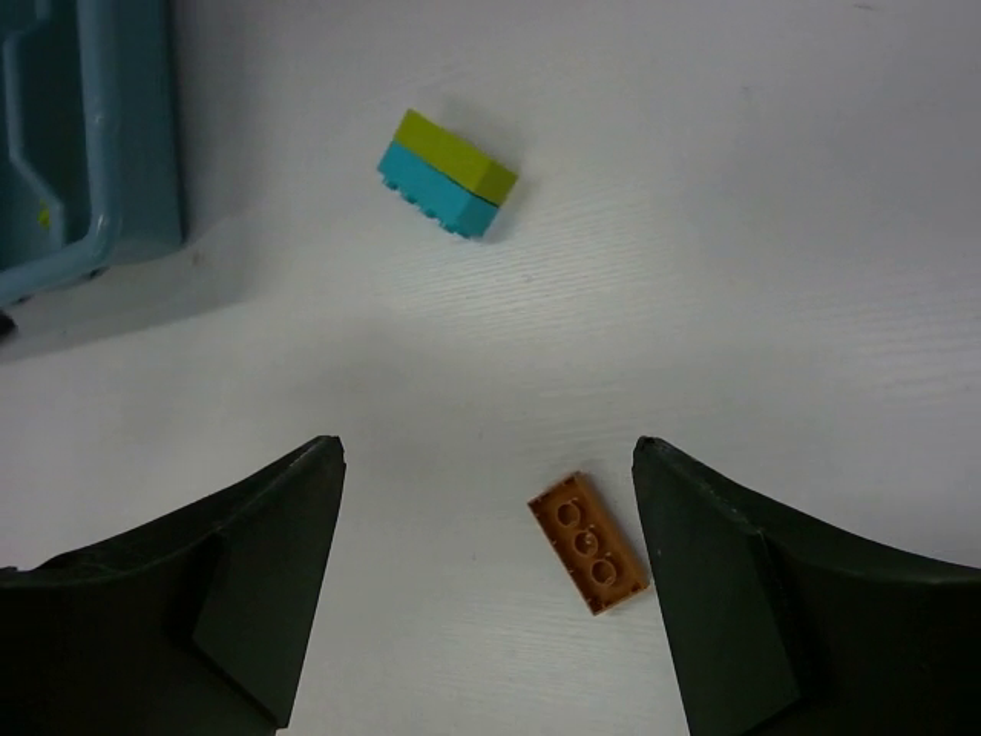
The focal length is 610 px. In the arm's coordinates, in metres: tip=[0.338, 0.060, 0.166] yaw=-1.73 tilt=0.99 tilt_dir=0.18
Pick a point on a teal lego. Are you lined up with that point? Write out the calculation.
Teal lego: at (462, 213)
Spot straight below the gripper: (644, 421)
Error right in the picture ≈ -0.083 m
Error up in the picture ≈ 0.107 m
Picture right, in the arm's axes = (cos(yaw), sin(yaw)) = (cos(-1.73), sin(-1.73)) = (-0.159, -0.987)
Picture up, in the arm's axes = (-sin(yaw), cos(yaw)) = (0.987, -0.159)
Move = error right · picture right + error up · picture up = -0.083 · (-0.159, -0.987) + 0.107 · (0.987, -0.159) = (0.119, 0.065) m
Target = tip + move = (0.338, 0.060) + (0.119, 0.065) = (0.457, 0.125) m
Distance to move = √(0.119² + 0.065²) = 0.136 m
Lined up (within 0.02 m)? 0.136 ≥ 0.02, so no
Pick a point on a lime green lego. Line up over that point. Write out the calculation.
Lime green lego: at (454, 157)
Spot straight below the gripper: (644, 421)
Error right in the picture ≈ -0.086 m
Error up in the picture ≈ 0.136 m
Picture right, in the arm's axes = (cos(yaw), sin(yaw)) = (cos(-1.73), sin(-1.73)) = (-0.159, -0.987)
Picture up, in the arm's axes = (-sin(yaw), cos(yaw)) = (0.987, -0.159)
Move = error right · picture right + error up · picture up = -0.086 · (-0.159, -0.987) + 0.136 · (0.987, -0.159) = (0.148, 0.063) m
Target = tip + move = (0.338, 0.060) + (0.148, 0.063) = (0.486, 0.123) m
Distance to move = √(0.148² + 0.063²) = 0.161 m
Lined up before moving (within 0.02 m)? 0.161 ≥ 0.02, so no
